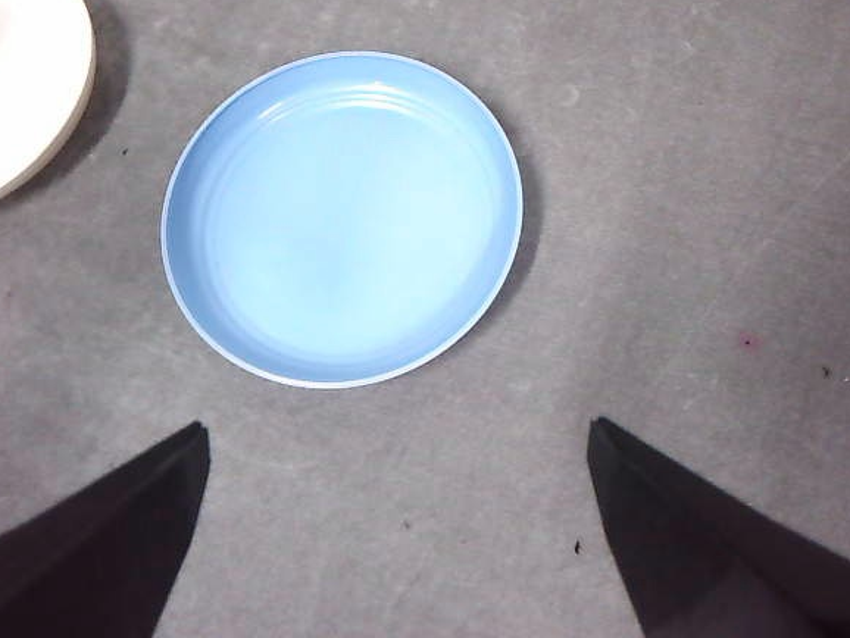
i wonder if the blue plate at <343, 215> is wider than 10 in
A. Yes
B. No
B.
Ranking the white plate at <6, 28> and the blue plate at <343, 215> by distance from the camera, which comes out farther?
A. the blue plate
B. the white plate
B.
